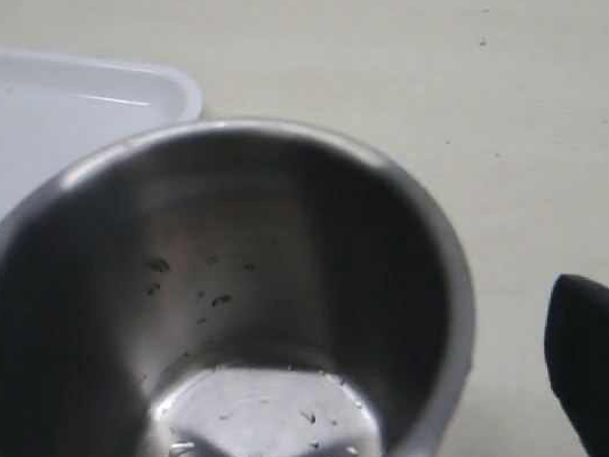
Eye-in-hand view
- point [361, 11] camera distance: 29.5 cm
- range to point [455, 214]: 19.6 cm
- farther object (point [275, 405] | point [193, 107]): point [193, 107]
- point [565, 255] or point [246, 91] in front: point [565, 255]
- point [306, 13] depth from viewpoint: 29.6 cm
